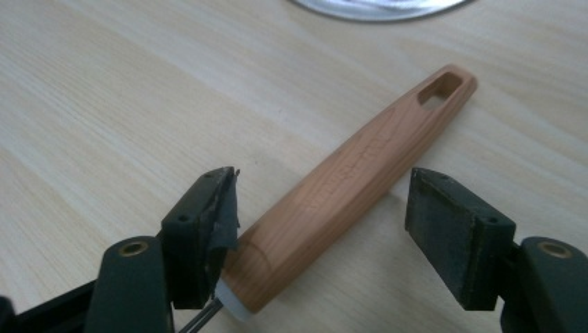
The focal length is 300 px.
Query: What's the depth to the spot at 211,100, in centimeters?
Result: 14.3 centimetres
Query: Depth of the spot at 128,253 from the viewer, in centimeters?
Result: 6.2 centimetres
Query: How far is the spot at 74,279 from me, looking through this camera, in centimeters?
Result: 12.5 centimetres
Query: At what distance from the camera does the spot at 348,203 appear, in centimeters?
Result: 10.3 centimetres
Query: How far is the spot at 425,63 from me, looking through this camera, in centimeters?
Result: 13.4 centimetres
